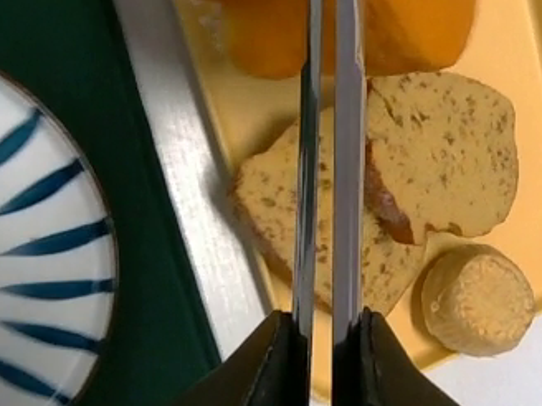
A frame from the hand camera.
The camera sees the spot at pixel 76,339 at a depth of 30.1 cm.
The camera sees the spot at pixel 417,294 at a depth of 37.3 cm.
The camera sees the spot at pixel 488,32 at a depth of 38.1 cm.
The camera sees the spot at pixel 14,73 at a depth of 29.3 cm.
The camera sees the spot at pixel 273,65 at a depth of 24.8 cm.
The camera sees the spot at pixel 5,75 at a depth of 28.9 cm.
